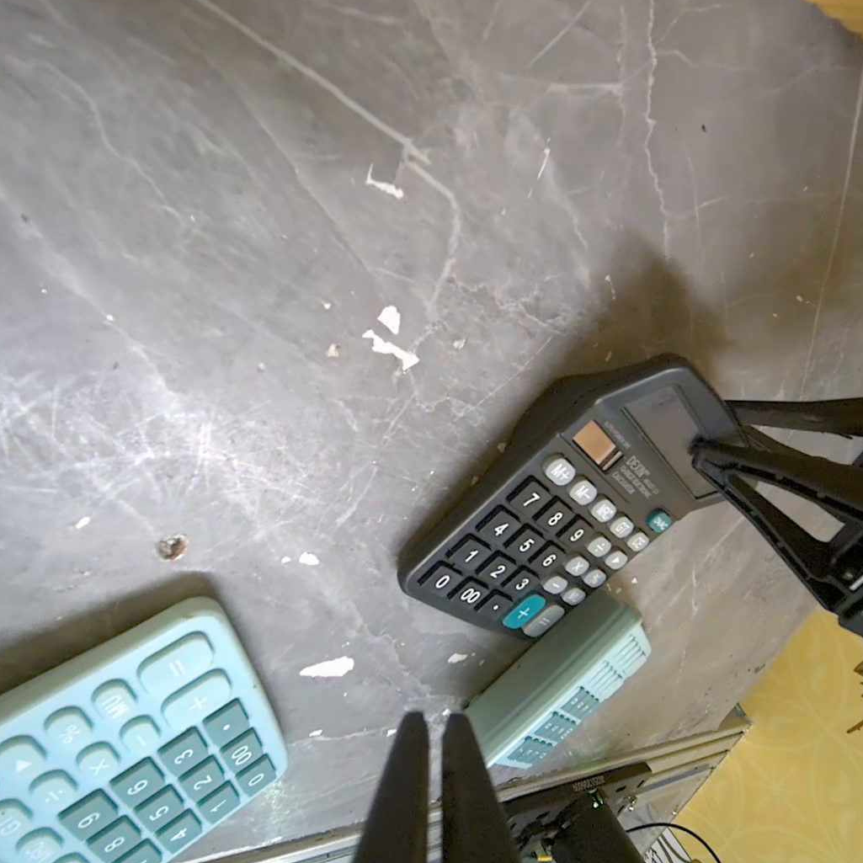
Q1. Measured horizontally, which side edge of the photo is a shorter distance from the black calculator: right or left?
A) right
B) left
A1. A

Q2. Laying a cloth over one half of the frame, right or left, which half leaves the black calculator uncovered?
A) left
B) right
A2. A

